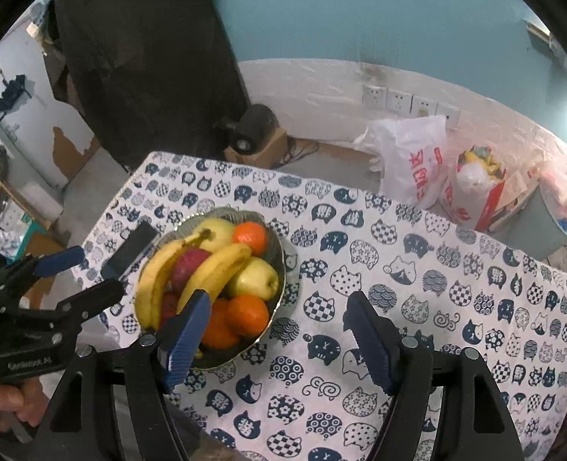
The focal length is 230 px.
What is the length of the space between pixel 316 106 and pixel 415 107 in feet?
1.228

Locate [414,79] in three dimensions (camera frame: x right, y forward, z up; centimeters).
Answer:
(40.3, 51.9, 46.3)

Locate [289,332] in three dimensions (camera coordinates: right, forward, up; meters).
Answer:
(0.007, 0.261, -0.122)

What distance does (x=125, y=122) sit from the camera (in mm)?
566

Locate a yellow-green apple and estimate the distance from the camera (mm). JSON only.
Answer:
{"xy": [256, 280], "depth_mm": 265}

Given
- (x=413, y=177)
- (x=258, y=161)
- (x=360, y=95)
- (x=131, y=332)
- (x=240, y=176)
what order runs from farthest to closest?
(x=258, y=161) > (x=360, y=95) > (x=413, y=177) > (x=240, y=176) > (x=131, y=332)

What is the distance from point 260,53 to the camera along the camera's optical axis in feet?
2.265

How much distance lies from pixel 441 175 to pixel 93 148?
288.3 centimetres

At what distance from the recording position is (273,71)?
743 mm

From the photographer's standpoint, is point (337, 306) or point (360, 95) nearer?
point (337, 306)

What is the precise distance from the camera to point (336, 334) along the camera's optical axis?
0.826ft

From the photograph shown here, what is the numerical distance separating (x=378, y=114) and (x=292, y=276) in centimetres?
69.0

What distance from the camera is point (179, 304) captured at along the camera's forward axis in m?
0.227

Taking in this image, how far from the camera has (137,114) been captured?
21.57 inches

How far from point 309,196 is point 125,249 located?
1.277ft

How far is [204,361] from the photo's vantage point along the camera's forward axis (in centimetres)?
23.5

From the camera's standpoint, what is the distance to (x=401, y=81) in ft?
1.814

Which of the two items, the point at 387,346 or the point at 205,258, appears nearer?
the point at 387,346
